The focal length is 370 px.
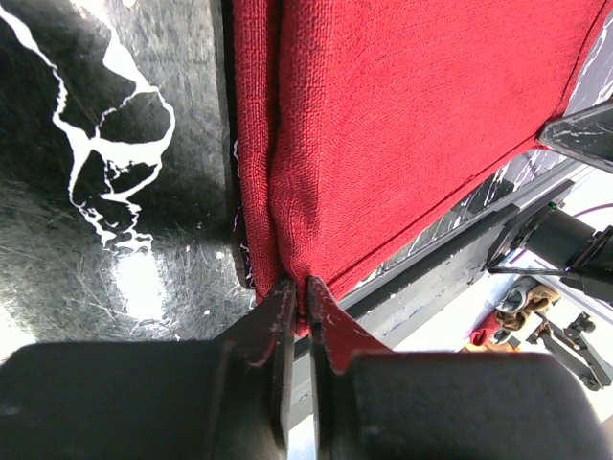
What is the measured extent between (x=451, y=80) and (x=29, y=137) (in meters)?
0.156

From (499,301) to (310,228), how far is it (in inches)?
33.43

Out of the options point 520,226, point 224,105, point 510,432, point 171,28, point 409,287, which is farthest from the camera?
point 520,226

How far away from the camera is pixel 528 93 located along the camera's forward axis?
0.227m

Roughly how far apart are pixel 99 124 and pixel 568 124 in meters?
0.289

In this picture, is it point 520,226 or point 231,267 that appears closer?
point 231,267

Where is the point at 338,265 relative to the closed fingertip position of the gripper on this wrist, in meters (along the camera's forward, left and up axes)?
(0.033, -0.017, 0.004)

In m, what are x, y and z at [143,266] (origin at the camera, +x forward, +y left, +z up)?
(0.117, 0.052, -0.010)

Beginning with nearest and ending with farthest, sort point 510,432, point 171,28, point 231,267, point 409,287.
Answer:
point 510,432, point 171,28, point 231,267, point 409,287

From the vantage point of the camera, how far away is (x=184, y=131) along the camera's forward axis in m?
0.099

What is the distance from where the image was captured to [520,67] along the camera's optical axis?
0.661ft

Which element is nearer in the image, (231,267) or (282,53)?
(282,53)

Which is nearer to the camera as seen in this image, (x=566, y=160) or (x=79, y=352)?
(x=79, y=352)

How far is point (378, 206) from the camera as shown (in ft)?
0.591

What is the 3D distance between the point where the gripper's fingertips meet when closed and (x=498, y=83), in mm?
149

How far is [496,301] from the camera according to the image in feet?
2.657

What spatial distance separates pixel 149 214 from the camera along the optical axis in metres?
0.107

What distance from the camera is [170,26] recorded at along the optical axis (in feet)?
0.267

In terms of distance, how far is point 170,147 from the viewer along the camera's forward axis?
99mm

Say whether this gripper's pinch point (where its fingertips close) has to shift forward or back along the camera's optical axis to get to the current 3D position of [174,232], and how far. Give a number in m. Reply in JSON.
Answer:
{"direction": "back", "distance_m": 0.033}

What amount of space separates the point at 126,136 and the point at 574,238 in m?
0.494

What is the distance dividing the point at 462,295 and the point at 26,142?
0.512 meters

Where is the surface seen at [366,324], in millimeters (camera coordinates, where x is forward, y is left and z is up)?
(295, -46, -72)

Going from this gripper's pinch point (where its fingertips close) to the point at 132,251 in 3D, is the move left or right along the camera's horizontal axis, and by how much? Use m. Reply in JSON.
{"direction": "left", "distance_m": 0.050}

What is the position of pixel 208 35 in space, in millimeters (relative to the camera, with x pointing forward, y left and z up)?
(88, 24, 47)

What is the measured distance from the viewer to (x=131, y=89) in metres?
0.084

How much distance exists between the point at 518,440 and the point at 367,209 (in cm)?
14.9
